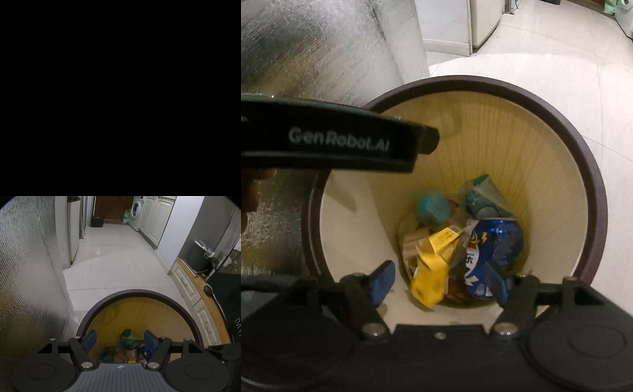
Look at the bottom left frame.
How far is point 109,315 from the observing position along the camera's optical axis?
0.819ft

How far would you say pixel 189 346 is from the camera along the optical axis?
0.082 metres

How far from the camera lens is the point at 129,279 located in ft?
3.332

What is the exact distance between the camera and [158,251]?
131.3cm

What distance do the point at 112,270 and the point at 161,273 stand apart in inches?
21.81

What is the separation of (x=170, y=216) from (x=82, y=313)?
141.5 cm

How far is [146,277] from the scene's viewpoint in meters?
1.077

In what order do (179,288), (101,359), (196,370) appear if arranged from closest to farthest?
(196,370), (101,359), (179,288)

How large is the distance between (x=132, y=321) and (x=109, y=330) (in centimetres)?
6.9

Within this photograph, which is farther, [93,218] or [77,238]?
[93,218]

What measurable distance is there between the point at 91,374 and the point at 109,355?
33.7cm

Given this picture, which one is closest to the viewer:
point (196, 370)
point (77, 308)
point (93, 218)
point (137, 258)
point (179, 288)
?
point (196, 370)

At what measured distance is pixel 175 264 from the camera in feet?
3.407

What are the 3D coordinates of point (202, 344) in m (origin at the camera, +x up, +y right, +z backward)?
(-0.081, 0.173, -0.179)

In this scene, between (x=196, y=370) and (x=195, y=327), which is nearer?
(x=196, y=370)

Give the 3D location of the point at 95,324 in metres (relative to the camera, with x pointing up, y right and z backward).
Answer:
(-0.038, -0.049, -0.217)

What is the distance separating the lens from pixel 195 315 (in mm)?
856

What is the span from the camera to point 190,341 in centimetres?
8.4

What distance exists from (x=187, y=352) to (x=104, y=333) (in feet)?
0.827

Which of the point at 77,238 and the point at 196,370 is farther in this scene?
the point at 77,238

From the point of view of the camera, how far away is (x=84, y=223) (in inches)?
54.55

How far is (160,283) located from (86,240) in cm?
118.9

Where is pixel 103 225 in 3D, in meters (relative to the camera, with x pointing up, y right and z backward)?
(1.673, -0.353, -1.890)
